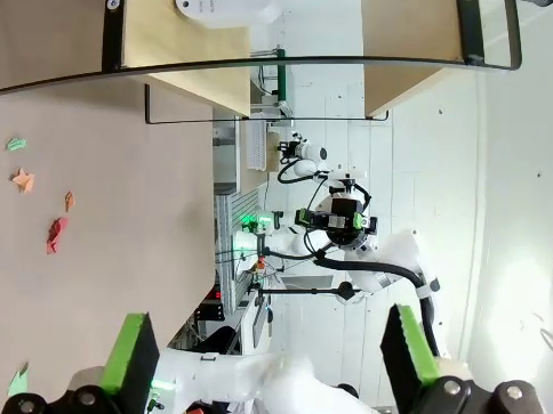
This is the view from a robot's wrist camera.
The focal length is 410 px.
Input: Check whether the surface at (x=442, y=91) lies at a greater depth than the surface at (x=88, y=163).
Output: Yes
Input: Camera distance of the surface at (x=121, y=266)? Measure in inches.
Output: 20.3 inches
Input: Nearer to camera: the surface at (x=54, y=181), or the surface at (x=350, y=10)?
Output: The surface at (x=54, y=181)
